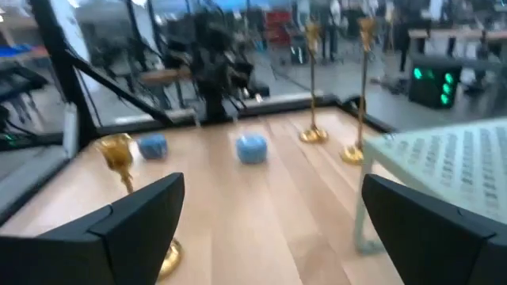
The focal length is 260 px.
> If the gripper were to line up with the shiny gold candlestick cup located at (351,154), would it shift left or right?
right
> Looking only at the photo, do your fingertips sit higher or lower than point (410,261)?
higher
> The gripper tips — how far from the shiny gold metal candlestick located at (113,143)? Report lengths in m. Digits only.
0.199
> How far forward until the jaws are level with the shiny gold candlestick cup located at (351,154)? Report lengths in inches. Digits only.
13.8
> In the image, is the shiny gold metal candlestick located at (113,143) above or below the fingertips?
above
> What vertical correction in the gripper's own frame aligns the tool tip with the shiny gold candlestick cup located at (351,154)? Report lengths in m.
0.140 down
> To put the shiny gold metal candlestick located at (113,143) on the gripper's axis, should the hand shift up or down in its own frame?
down
